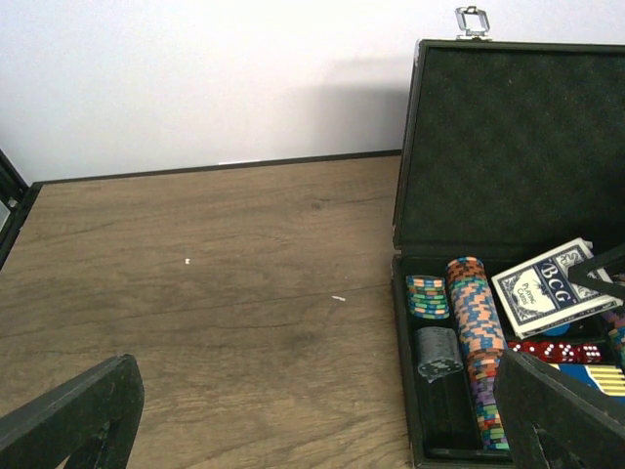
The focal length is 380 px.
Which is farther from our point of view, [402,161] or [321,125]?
[321,125]

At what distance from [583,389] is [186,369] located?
1.167ft

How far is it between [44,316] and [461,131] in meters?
0.463

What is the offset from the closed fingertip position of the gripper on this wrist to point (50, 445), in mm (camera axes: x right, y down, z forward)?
(-46, 0, -31)

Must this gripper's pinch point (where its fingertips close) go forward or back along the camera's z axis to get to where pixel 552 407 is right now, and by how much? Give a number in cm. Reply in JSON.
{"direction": "back", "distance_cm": 2.2}

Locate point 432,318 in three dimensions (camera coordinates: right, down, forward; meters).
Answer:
(0.110, 0.076, 0.364)

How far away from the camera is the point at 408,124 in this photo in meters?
0.356

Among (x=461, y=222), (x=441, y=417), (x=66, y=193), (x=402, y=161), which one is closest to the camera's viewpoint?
(x=441, y=417)

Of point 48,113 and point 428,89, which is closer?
point 428,89

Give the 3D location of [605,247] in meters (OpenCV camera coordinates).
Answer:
(0.318, 0.011, 0.415)

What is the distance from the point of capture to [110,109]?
504mm

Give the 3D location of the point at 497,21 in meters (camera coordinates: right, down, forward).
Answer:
(0.228, -0.273, 0.476)

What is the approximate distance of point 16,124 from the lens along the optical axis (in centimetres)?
50.2

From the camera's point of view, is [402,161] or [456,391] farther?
[402,161]

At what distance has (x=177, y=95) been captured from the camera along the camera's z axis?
1.646ft

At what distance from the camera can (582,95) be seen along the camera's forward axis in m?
0.341

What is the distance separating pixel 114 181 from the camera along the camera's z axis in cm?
54.0

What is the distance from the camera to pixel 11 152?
0.530 metres

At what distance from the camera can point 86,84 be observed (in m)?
0.477

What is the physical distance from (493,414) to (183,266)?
0.346 metres

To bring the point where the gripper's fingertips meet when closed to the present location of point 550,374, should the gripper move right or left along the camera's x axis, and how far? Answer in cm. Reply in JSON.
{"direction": "right", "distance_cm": 4.6}

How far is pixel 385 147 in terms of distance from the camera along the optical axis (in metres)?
0.604

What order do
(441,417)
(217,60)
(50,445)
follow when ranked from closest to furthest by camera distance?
1. (50,445)
2. (441,417)
3. (217,60)

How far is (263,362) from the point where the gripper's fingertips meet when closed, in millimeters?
292

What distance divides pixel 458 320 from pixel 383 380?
0.092 meters

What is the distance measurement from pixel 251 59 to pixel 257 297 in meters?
0.297

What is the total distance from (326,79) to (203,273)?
0.984 feet
